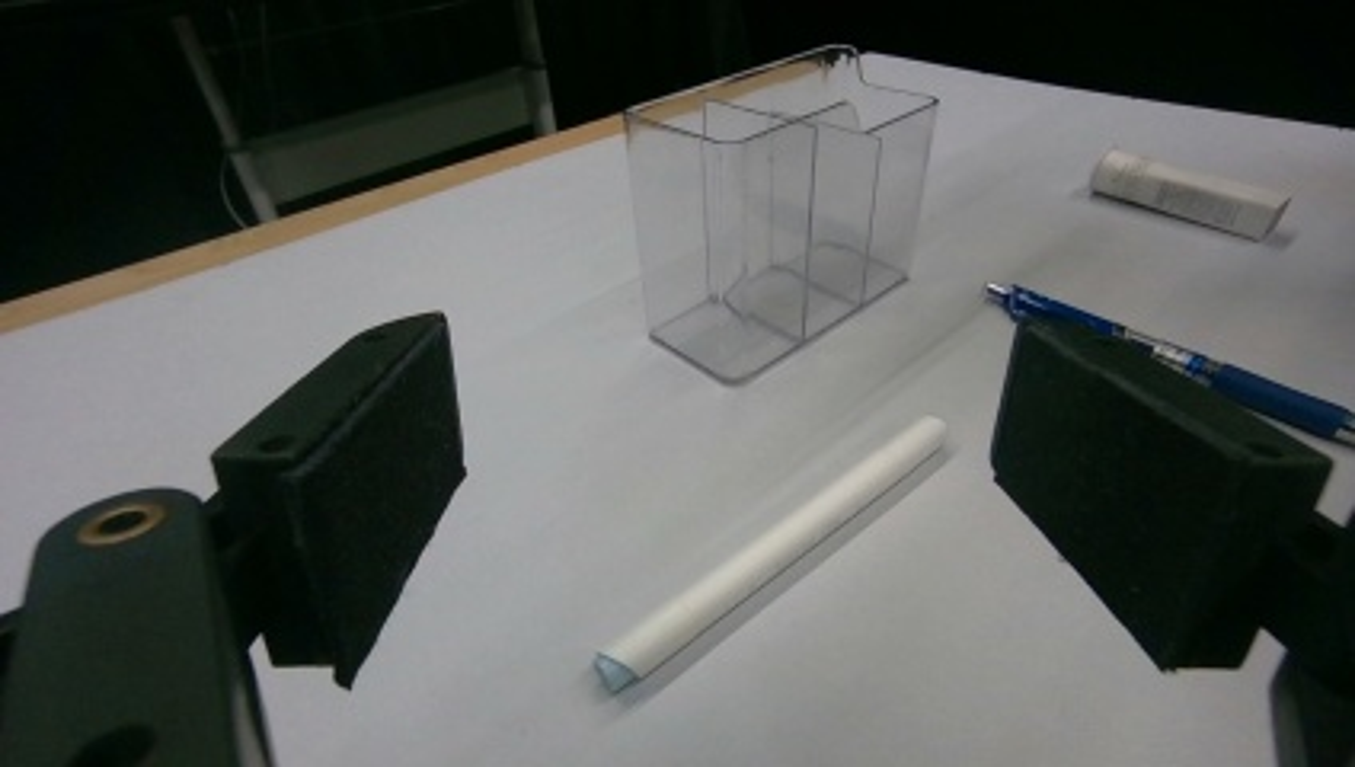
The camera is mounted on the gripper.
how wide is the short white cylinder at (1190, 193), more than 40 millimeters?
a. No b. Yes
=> a
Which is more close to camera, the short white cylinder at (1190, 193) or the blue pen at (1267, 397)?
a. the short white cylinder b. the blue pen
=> b
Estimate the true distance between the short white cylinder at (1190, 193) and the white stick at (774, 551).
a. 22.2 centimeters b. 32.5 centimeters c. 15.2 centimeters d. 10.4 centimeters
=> b
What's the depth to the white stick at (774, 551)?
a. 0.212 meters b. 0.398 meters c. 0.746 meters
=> a
